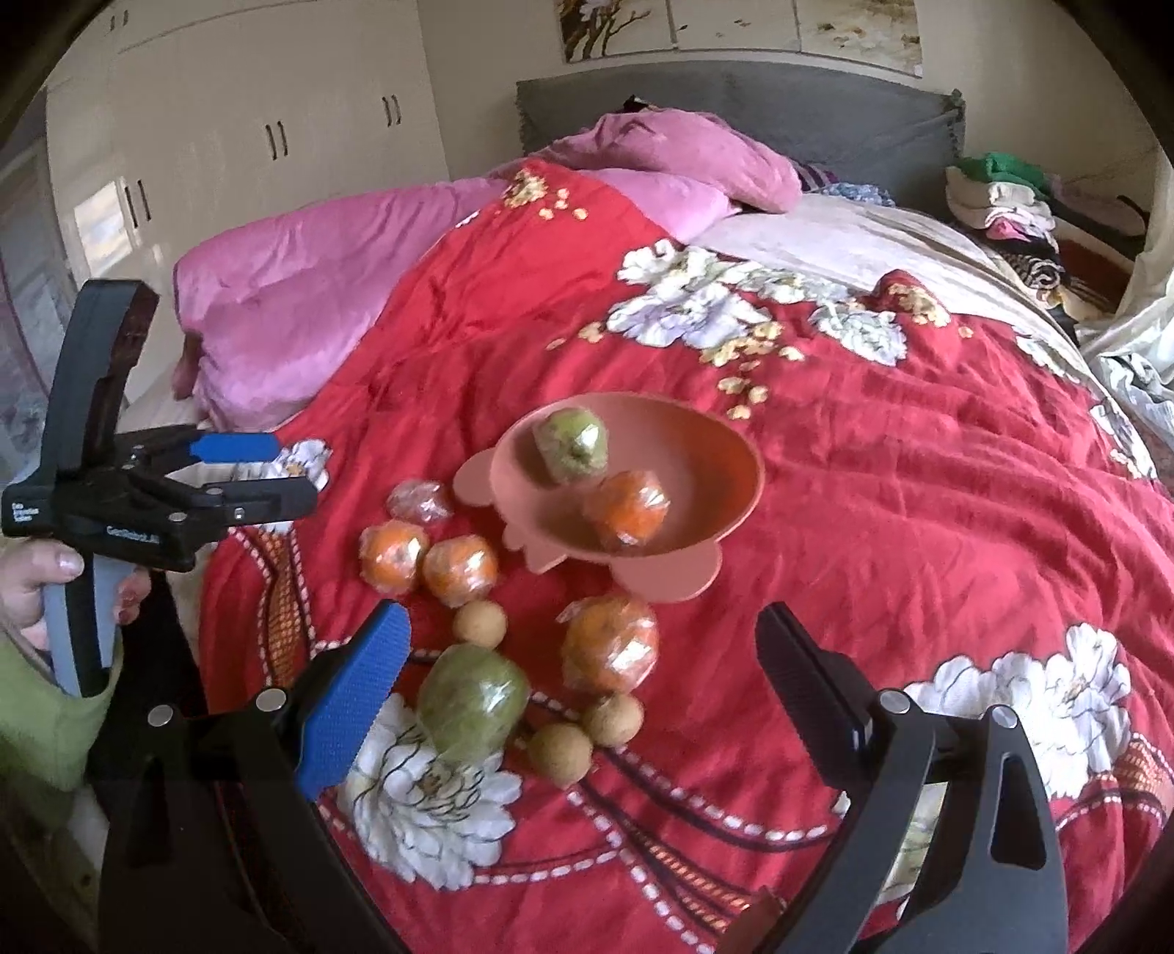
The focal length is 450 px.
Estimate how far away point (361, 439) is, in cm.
31.3
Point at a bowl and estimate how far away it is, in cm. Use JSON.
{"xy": [706, 468], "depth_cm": 25.6}
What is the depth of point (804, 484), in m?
0.237
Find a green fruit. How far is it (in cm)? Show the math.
Pixel: (572, 439)
Edges: (564, 408), (580, 479)
Span in the image = √((580 − 564)² + (479 − 408)²) = 73 px
Actual span ≈ 4.4 cm
Distance = focal length × actual span / span in the image = 450 × 4.4 / 73 = 27.1 cm
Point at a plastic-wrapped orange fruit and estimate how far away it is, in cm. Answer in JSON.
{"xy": [462, 564], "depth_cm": 20.8}
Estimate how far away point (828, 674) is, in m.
0.073
